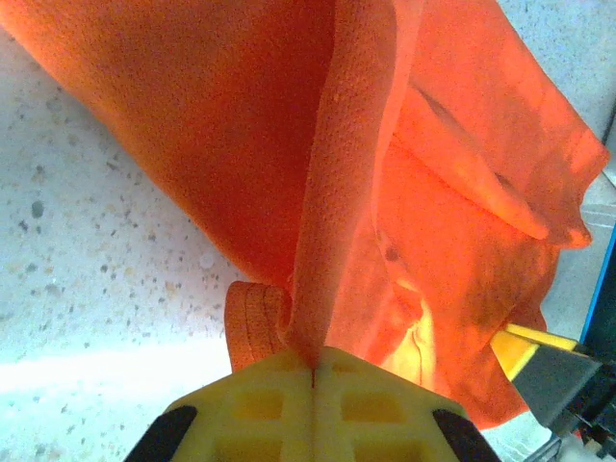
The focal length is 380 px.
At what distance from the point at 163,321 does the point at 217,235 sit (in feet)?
0.14

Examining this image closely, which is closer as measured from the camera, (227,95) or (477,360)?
(227,95)

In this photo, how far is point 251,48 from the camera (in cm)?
14.4

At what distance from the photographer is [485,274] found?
1.060 ft

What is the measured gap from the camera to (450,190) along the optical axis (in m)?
0.26

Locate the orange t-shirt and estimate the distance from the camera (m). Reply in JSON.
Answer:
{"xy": [242, 143], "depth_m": 0.149}

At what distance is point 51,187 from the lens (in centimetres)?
12.1

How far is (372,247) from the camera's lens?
0.18 metres

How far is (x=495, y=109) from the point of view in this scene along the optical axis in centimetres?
27.1

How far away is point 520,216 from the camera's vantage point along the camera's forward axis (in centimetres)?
30.6

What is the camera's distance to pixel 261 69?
147mm

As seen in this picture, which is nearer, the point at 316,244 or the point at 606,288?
the point at 316,244

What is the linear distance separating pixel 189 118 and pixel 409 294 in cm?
15.2

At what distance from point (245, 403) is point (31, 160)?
104 millimetres

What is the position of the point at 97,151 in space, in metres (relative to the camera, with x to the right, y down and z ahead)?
(-0.072, -0.027, 0.127)

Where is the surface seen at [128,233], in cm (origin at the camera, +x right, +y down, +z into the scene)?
(-6.7, 0.1, 13.9)

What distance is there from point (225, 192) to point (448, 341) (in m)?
0.24

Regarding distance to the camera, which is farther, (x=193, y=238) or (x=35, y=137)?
(x=193, y=238)
